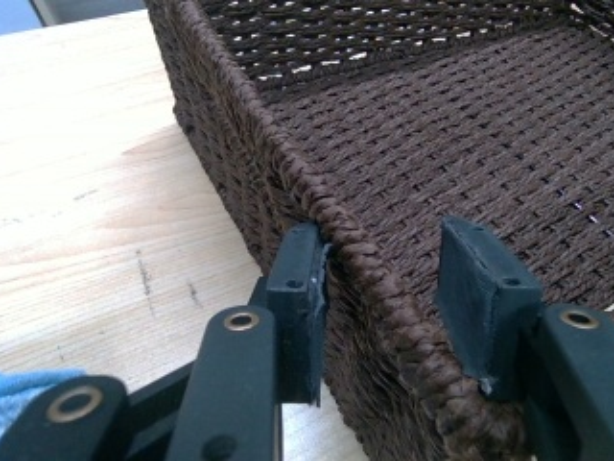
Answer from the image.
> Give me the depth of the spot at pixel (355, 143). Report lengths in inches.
Approximately 10.7 in
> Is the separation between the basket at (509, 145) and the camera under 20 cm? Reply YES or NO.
NO
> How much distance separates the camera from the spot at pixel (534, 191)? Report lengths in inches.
Approximately 9.6 in
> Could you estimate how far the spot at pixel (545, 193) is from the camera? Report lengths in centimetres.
Approximately 24.2 cm
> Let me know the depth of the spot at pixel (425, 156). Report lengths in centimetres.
Approximately 26.3 cm
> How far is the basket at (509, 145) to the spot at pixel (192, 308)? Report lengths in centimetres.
Approximately 22.2 cm
